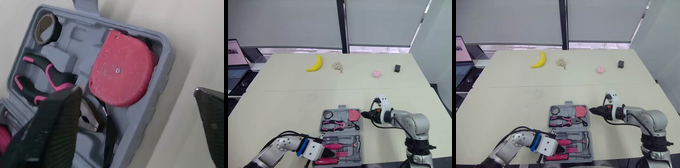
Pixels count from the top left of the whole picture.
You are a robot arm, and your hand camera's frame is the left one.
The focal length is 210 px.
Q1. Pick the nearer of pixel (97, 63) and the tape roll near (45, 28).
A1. Pixel (97, 63).

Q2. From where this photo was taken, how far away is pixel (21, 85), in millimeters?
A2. Around 257 millimeters.

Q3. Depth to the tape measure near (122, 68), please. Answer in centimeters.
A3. Around 16.1 centimeters.

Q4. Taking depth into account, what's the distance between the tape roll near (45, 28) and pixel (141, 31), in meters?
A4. Around 0.148 meters.

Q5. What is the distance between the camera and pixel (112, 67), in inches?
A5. Around 6.6 inches.

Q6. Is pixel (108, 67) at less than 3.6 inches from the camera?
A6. No.

